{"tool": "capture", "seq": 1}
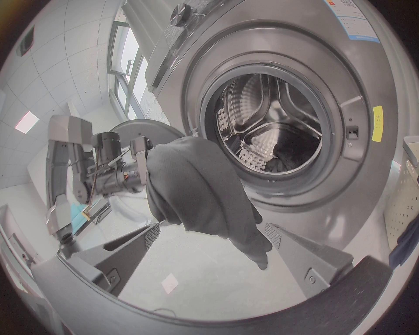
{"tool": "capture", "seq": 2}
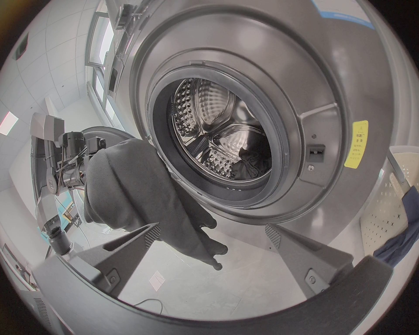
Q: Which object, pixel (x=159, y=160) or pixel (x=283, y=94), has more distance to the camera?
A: Pixel (x=159, y=160).
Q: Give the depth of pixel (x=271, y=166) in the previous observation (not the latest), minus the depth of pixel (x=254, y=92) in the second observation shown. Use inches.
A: 13.6 inches.
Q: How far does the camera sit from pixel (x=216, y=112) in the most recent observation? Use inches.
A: Approximately 18.4 inches.
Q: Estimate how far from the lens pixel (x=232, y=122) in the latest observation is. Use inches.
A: Approximately 17.7 inches.
